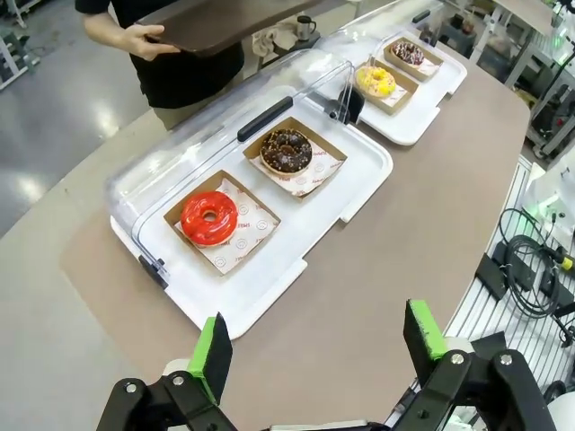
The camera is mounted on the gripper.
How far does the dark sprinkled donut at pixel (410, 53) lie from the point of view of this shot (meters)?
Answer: ~0.750 meters.
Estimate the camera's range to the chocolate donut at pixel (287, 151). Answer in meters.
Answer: ~0.567 meters.
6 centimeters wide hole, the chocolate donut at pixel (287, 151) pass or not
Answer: No.
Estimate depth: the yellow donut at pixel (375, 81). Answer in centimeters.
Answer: ~66.8 centimeters.
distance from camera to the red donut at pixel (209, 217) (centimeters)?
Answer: ~51.0 centimeters.
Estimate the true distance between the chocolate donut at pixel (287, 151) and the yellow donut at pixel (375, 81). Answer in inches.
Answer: ~11.6 inches.
